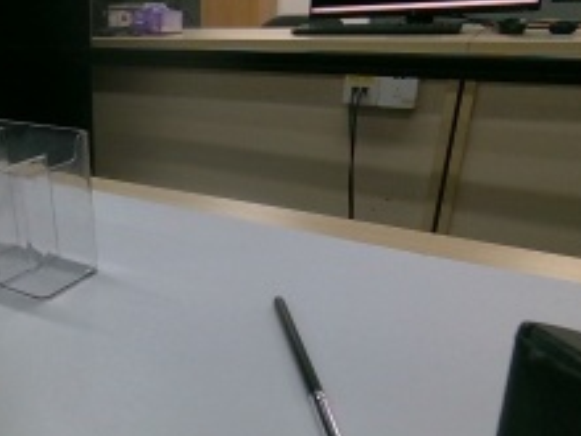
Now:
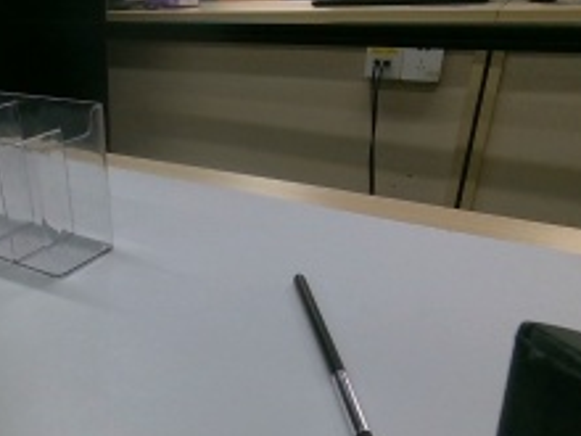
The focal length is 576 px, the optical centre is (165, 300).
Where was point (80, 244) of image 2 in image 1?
[65, 267]
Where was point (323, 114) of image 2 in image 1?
[303, 140]
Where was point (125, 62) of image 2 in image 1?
[109, 87]
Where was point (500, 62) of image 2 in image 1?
[472, 91]
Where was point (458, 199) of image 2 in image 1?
[434, 223]
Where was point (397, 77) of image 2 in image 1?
[374, 104]
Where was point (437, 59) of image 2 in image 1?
[412, 87]
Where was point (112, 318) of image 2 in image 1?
[96, 340]
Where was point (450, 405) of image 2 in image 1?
[425, 423]
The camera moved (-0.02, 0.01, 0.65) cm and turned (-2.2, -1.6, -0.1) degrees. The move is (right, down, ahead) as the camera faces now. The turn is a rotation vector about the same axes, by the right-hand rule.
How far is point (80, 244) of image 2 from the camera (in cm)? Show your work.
Same point in image 1: (65, 267)
Lens distortion: small
Without the rotation = (65, 267) rotated by (2.2, 1.6, 0.1) degrees = (81, 245)
Disparity in x = 81 - 80 = 1 px, too small to triangulate
Depth by eye: about 38.3 cm
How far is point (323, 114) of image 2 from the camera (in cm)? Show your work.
Same point in image 1: (303, 140)
Lens distortion: small
Without the rotation = (303, 140) rotated by (2.2, 1.6, 0.1) degrees = (322, 115)
Disparity in x = 322 - 323 = -1 px, too small to triangulate
Depth by eye: about 148.6 cm
